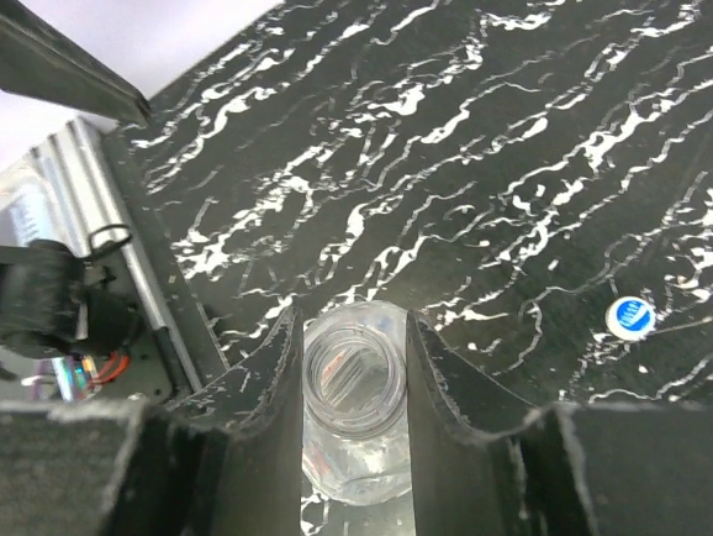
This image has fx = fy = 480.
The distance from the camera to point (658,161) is 39.8 centimeters.
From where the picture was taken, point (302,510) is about 9.8 centimeters away.
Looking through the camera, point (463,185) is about 44.3 centimeters away.
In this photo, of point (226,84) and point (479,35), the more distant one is point (226,84).
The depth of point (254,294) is 47.3 centimeters.
